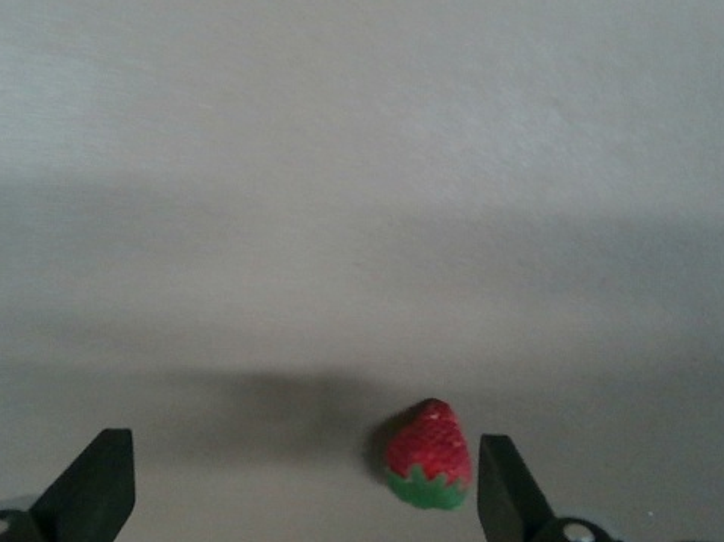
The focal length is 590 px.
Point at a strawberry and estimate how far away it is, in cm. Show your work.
Location: (427, 459)
Edges: (423, 407), (431, 506)
Span in the image = √((431 - 423)² + (506 - 407)²) = 99 px
Physical span ≈ 3.4 cm
Depth = focal length × physical span / span in the image = 590 × 3.4 / 99 = 20.3 cm
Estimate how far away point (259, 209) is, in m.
0.21
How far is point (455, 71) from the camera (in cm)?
20.9
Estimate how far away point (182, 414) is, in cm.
21.7
